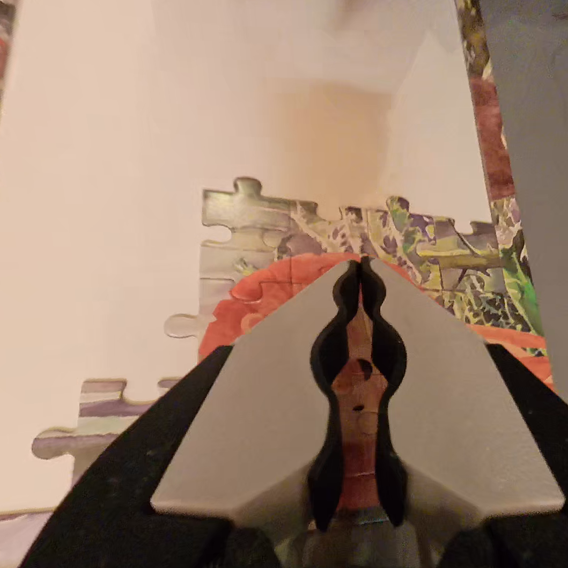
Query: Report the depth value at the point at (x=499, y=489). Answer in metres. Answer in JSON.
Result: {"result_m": 0.06}
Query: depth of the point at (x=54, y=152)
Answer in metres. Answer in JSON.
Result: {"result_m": 0.16}
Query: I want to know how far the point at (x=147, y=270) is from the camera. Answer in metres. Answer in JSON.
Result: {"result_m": 0.15}
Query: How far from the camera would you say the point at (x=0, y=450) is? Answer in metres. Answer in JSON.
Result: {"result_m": 0.13}
